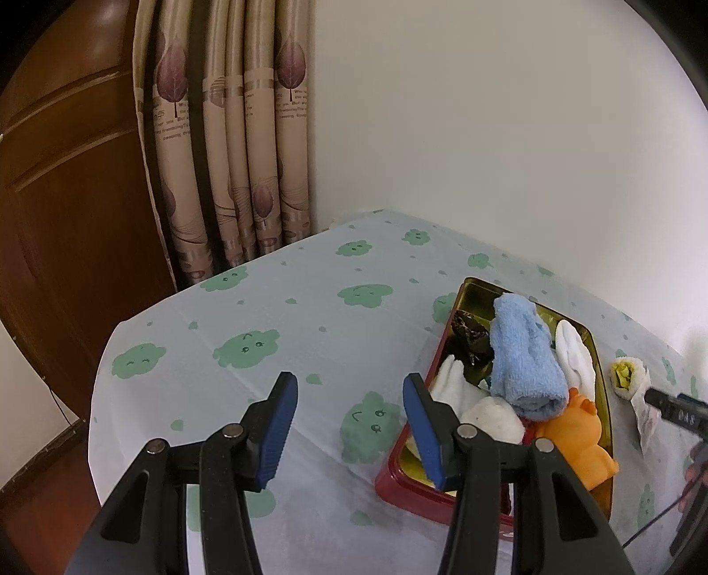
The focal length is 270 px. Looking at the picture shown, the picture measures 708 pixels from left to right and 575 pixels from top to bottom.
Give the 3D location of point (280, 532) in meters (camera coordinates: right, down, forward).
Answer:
(-0.043, 0.142, 0.121)

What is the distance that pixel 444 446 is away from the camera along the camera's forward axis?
0.226 feet

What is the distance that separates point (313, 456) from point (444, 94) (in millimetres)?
587

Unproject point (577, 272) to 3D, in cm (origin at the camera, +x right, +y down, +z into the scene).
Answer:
(42.9, -6.0, 37.5)

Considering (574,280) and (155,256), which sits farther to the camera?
(155,256)

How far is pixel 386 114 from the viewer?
18.85 inches

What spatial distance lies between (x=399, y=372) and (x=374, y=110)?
553 mm

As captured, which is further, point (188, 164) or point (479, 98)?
point (188, 164)

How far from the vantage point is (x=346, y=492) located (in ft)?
0.487

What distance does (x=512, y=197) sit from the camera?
0.406 m

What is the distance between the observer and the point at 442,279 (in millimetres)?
373

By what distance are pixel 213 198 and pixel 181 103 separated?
0.249 meters

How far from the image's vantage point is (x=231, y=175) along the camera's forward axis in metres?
0.555

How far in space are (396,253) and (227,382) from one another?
31.6cm

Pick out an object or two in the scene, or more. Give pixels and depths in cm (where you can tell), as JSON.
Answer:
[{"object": "pale tablecloth", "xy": [275, 319], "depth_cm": 28.1}, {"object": "brown wooden door", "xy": [62, 185]}, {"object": "leaf-print curtain", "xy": [230, 147], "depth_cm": 51.6}]

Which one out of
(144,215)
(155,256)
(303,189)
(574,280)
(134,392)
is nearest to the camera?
(134,392)

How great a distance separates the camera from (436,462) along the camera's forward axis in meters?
0.068

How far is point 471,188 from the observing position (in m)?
0.451
